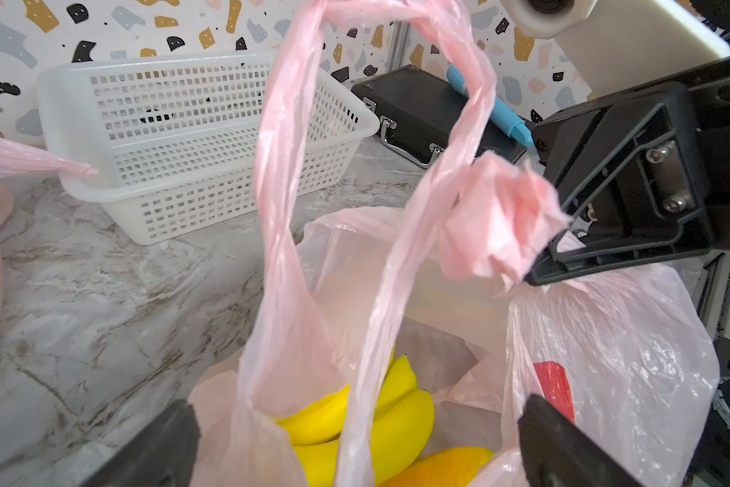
You're looking through the wrist camera. How would you move to aim straight at the banana @ column 401, row 430?

1.1 in right, then 5.4 in down.

